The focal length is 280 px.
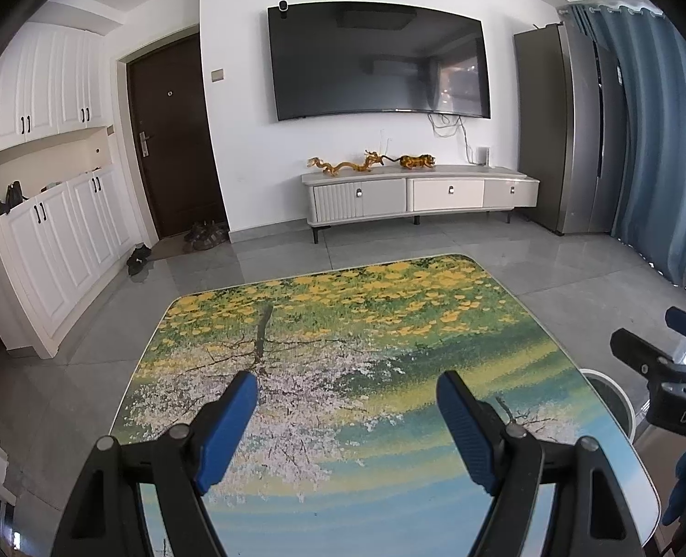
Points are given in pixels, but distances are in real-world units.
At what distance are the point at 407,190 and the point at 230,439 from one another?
71.31 inches

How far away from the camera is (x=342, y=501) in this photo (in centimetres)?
18.1

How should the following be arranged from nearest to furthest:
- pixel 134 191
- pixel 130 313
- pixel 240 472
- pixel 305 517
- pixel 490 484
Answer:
pixel 490 484, pixel 305 517, pixel 240 472, pixel 130 313, pixel 134 191

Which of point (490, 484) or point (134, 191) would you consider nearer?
point (490, 484)

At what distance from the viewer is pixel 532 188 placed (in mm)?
1818

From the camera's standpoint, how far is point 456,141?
73.89 inches

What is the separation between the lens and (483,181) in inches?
68.78

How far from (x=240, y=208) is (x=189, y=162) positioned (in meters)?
0.893

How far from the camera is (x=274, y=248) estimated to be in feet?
6.025

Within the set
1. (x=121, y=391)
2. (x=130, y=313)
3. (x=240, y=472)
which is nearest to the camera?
(x=240, y=472)

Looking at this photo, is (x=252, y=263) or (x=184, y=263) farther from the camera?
(x=184, y=263)

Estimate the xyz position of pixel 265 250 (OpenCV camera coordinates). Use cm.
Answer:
(-51.0, -18.7, 181.9)

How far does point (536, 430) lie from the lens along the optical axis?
0.202 m

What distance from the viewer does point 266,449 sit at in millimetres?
229

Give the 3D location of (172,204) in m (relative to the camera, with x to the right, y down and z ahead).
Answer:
(-1.632, -0.737, 2.313)

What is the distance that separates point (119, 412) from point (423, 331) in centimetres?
42.8

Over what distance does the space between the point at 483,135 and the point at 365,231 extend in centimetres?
128.8

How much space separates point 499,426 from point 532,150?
8.384ft

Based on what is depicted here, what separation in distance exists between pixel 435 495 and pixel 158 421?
12.07 inches

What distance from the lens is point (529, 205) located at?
74.44 inches

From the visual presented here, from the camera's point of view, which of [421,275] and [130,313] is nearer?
[421,275]

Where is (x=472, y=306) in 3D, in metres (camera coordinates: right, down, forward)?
(0.193, 0.039, 0.389)

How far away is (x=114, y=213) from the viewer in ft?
6.039
